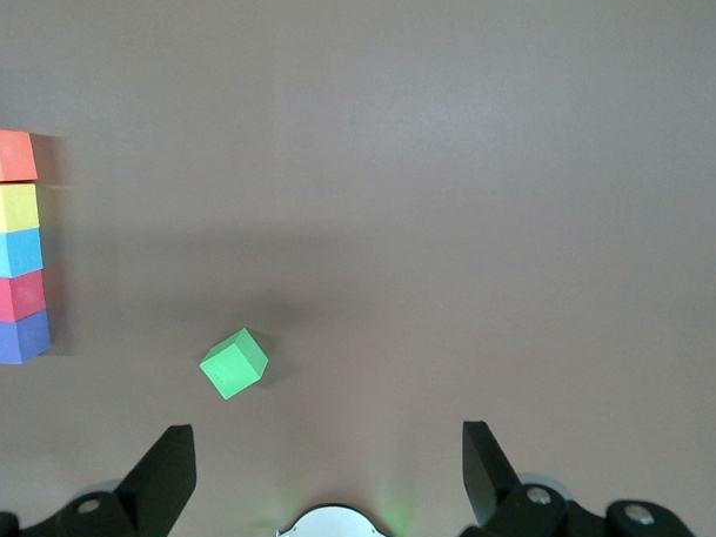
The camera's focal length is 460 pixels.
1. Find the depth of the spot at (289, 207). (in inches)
The camera is 24.5 in from the spot at (289, 207).
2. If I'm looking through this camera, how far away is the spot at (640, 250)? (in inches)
Depth: 24.9 in.
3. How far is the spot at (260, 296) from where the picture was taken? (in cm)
It's roughly 65.2 cm from the lens.
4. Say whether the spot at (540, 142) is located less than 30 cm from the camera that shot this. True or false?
False
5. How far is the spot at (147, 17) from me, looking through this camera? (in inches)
Approximately 22.4 in.
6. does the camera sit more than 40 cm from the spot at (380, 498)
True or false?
True
